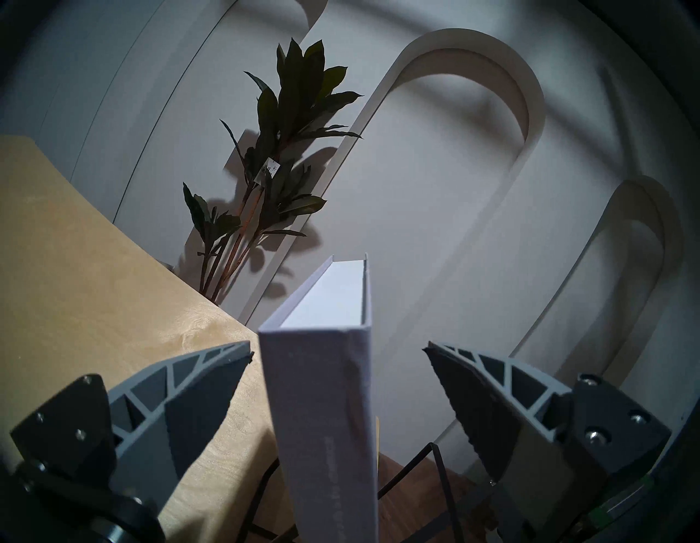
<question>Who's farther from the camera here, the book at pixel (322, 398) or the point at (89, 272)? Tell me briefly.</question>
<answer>It would be the point at (89, 272).</answer>
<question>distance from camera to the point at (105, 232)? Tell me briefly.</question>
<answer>It's roughly 44.2 cm from the lens.</answer>
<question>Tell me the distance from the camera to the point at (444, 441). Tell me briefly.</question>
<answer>Looks like 155.2 cm.</answer>
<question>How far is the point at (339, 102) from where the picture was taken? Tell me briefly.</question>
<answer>Depth: 104.4 cm.</answer>
